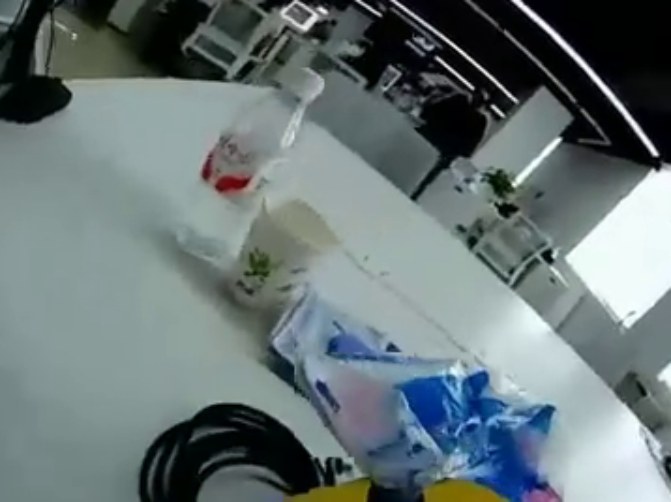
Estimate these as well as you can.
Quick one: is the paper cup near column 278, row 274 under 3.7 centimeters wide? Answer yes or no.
no
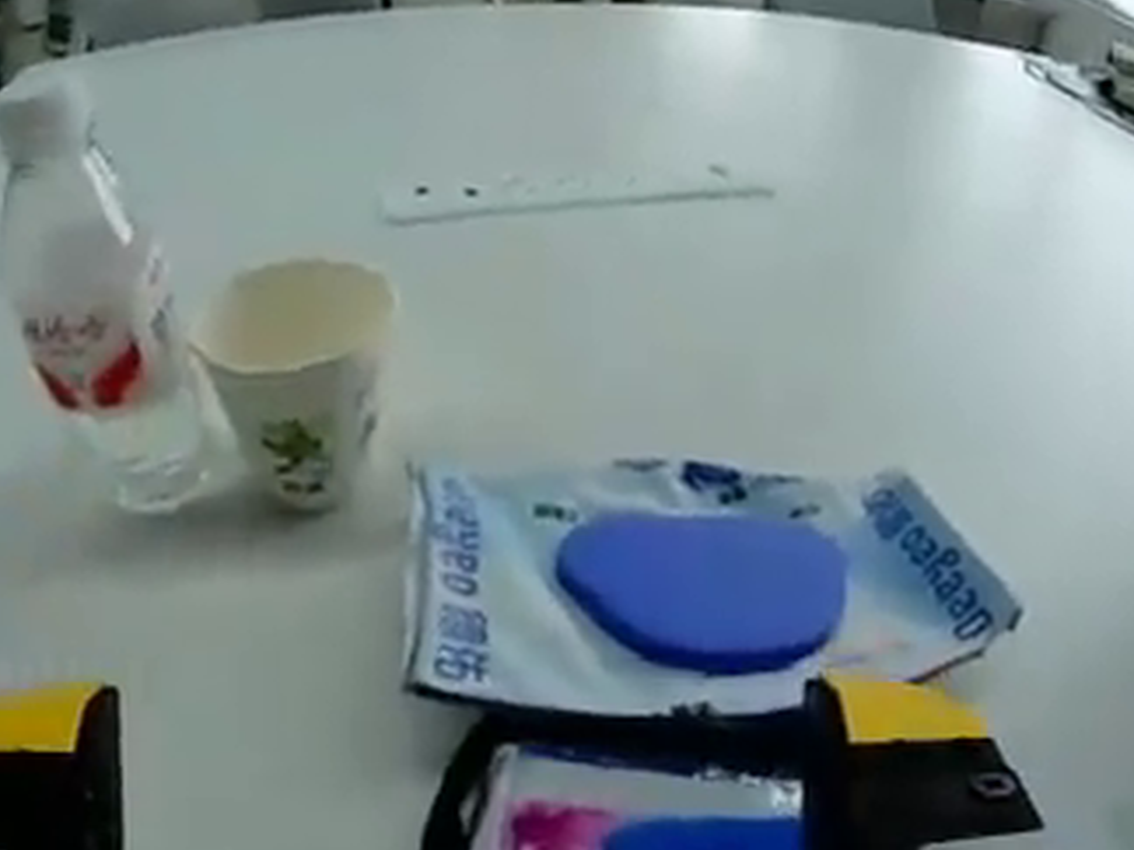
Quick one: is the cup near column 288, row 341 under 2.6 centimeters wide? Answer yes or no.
no
